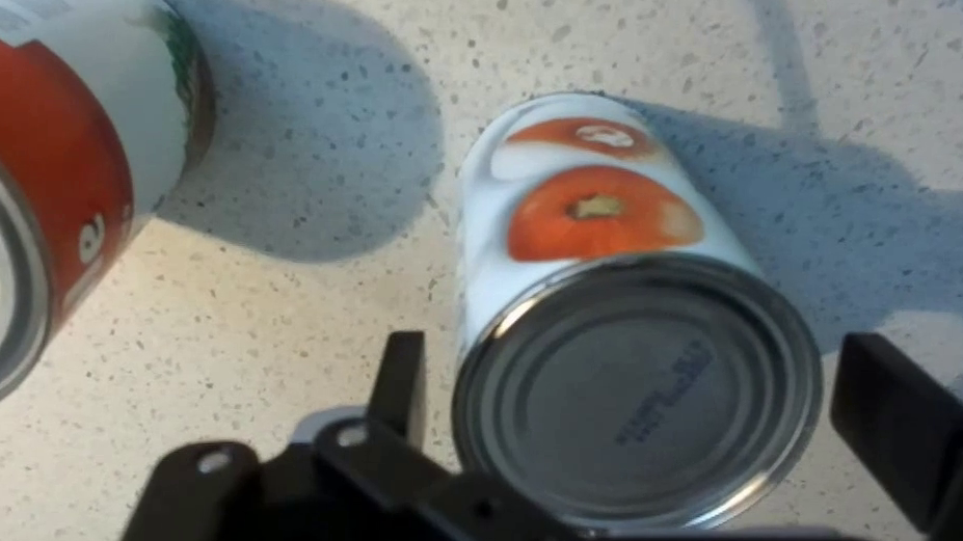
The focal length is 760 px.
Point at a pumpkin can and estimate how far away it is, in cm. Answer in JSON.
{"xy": [637, 410], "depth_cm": 15.7}
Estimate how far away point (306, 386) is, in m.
0.28
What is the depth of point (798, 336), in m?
0.15
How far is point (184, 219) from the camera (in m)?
0.25
